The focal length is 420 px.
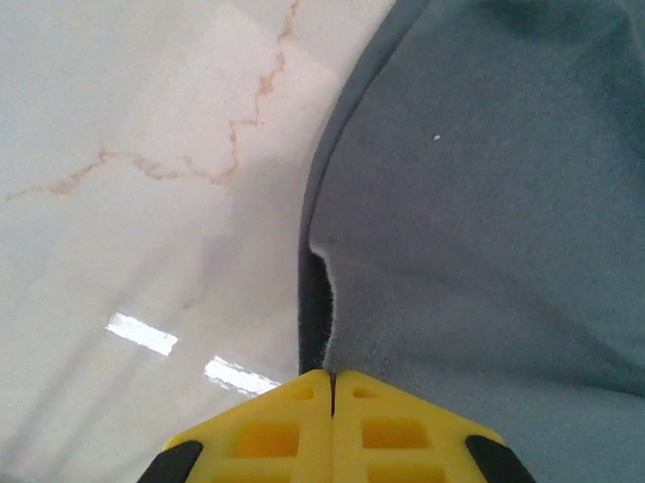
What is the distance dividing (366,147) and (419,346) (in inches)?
3.48

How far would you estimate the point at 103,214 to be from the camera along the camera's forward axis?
0.561 ft

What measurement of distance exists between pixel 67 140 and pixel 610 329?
0.251 m

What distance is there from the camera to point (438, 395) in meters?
0.189

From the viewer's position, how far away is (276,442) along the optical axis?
7.4 centimetres

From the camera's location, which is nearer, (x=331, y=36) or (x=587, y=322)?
(x=331, y=36)

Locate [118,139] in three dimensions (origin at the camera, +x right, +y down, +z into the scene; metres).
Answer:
(-0.081, -0.041, 0.168)

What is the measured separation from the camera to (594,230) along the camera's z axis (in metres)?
0.191

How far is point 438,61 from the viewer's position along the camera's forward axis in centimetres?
17.4

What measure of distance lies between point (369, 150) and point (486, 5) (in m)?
0.077

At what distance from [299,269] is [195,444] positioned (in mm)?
117

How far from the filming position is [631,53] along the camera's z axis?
18.0 cm

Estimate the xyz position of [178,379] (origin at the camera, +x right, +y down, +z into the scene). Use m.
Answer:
(-0.062, 0.060, 0.184)

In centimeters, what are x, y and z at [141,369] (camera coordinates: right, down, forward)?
(-7.7, 5.5, 18.1)

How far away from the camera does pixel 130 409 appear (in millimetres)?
183

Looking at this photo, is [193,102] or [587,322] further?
[587,322]

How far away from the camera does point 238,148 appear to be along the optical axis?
0.574 ft

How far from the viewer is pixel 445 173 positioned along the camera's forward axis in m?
0.178

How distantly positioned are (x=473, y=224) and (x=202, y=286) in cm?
11.8

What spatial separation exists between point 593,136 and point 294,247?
14.3 centimetres
